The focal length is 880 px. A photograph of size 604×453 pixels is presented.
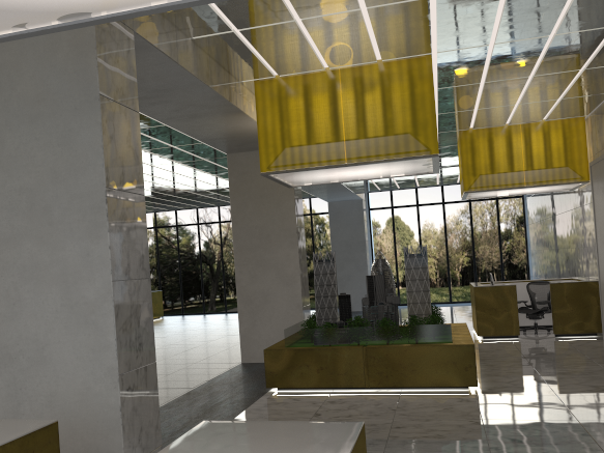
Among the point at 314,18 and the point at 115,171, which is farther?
the point at 314,18

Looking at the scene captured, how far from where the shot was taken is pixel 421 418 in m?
14.2

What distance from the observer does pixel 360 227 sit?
45174 millimetres

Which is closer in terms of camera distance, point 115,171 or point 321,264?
point 115,171

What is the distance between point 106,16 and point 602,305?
71.7 ft

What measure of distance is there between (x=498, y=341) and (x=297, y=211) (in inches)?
274

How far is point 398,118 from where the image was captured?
16772 mm

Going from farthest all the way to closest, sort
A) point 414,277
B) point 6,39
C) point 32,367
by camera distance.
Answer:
1. point 414,277
2. point 32,367
3. point 6,39

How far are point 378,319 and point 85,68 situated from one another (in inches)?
440

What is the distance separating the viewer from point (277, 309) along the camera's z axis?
2290cm

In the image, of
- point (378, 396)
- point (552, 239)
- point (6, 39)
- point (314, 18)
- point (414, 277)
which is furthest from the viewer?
point (552, 239)

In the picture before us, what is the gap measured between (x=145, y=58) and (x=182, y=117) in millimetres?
4972

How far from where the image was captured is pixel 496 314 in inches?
1059

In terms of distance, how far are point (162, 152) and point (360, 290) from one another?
21.1 metres

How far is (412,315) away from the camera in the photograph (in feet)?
58.0

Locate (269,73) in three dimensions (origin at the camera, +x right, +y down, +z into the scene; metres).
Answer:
(-0.59, -2.77, 16.59)

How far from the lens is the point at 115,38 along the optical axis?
9988 millimetres

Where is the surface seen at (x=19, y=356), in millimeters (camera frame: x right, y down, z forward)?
(-3046, 1427, 9343)

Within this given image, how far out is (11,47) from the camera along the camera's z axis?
947 cm

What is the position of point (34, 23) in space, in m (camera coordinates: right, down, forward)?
(-1.75, -1.38, 5.77)

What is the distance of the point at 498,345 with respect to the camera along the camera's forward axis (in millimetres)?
25113

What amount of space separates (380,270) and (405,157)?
16.3ft

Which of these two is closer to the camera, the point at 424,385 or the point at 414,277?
the point at 424,385
